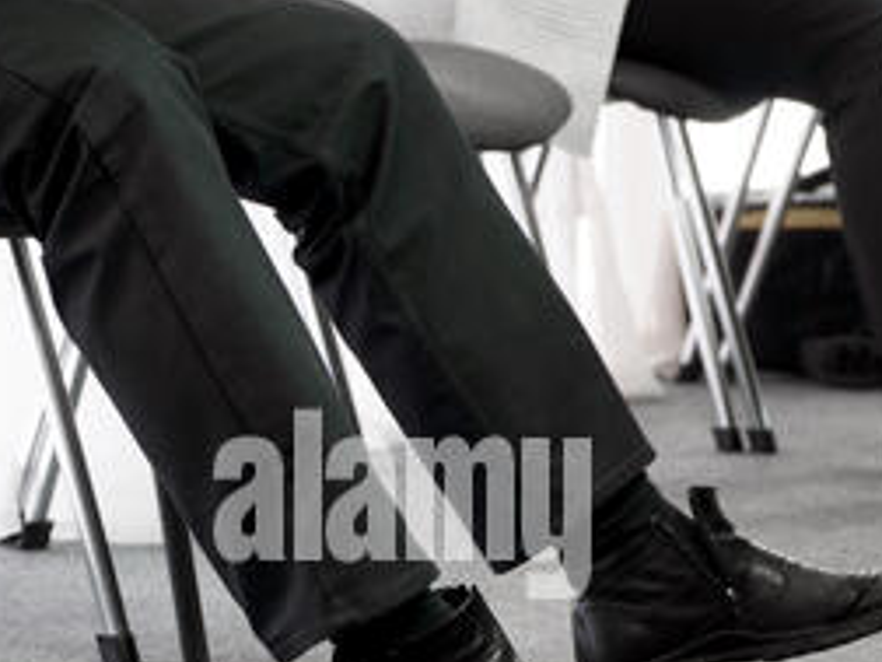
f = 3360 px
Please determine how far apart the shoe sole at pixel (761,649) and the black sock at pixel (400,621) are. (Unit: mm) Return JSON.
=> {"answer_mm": 353}
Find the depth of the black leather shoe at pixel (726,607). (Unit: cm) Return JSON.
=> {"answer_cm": 233.2}
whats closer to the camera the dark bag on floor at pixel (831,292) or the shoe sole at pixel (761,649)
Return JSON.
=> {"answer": "shoe sole"}
